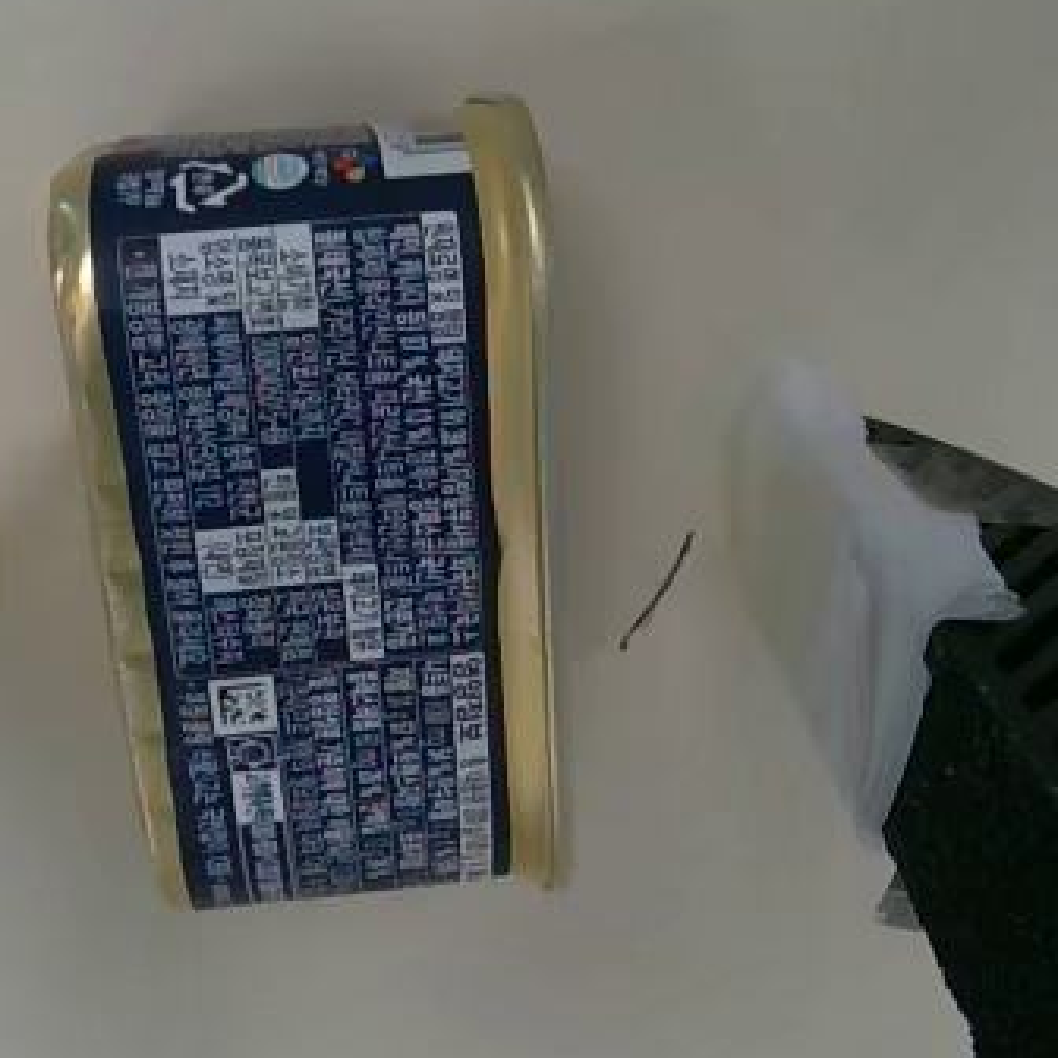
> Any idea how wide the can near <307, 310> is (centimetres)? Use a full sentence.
A gripper closing on the can near <307, 310> needs an opening of about 4.8cm.
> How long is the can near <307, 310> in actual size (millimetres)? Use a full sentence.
A ruler laid along the can near <307, 310> would read about 88mm.
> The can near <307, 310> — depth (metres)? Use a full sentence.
Relative to the camera, the can near <307, 310> sits at a depth of 0.123m.
